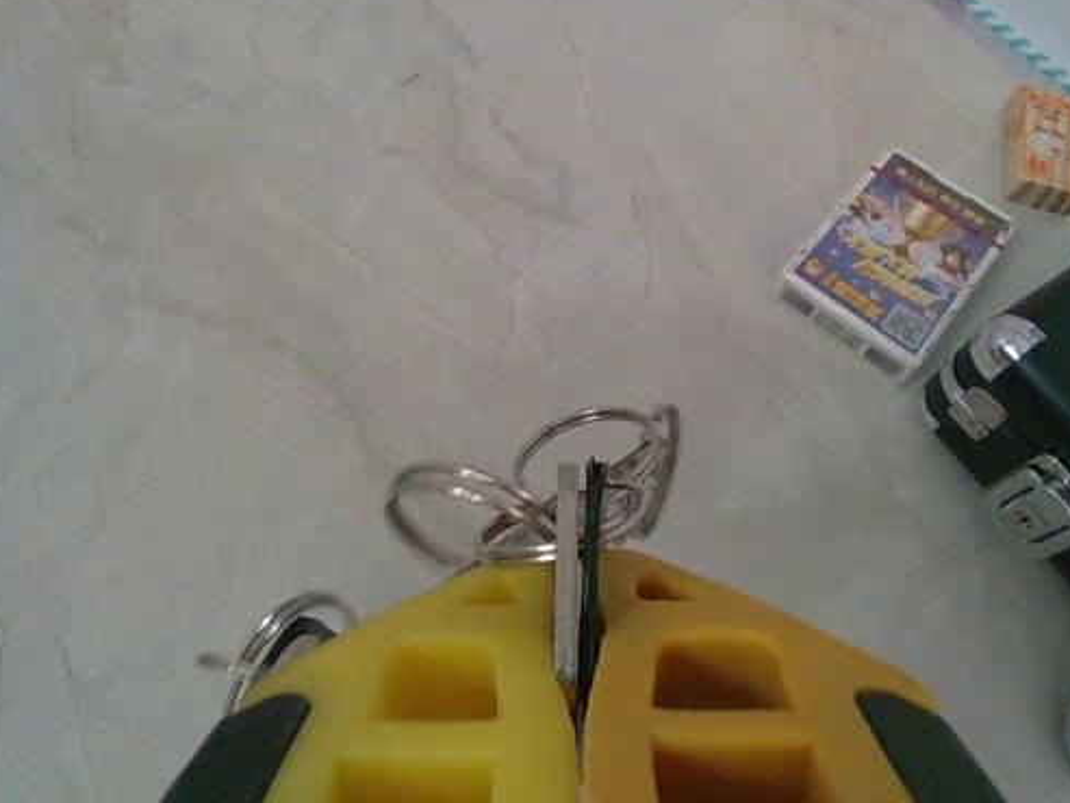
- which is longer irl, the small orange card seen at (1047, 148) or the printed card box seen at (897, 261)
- The printed card box
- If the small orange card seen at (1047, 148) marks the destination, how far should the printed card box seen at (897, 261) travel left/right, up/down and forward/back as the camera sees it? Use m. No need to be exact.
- 0.08 meters to the right / 0.05 meters up / 0.04 meters forward
